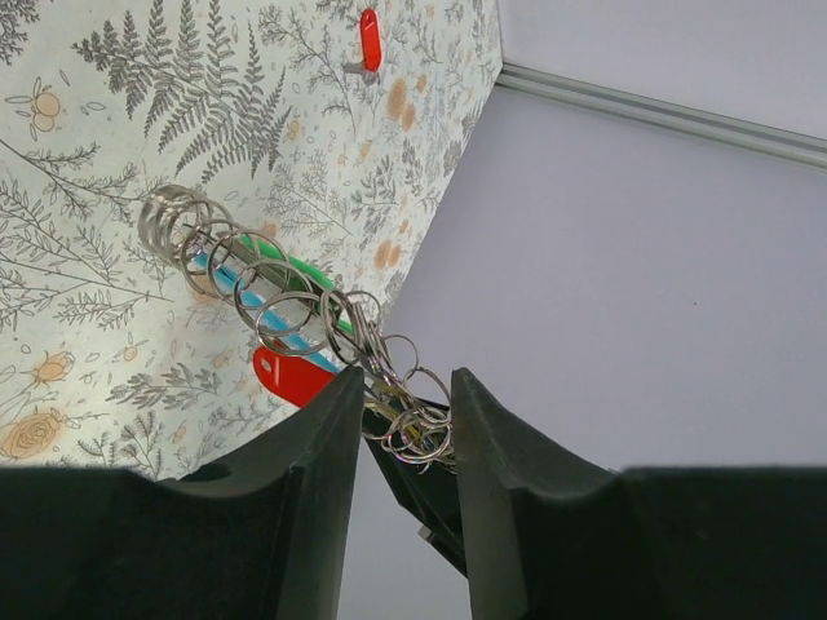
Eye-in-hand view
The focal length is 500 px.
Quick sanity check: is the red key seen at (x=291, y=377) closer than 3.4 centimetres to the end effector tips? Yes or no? No
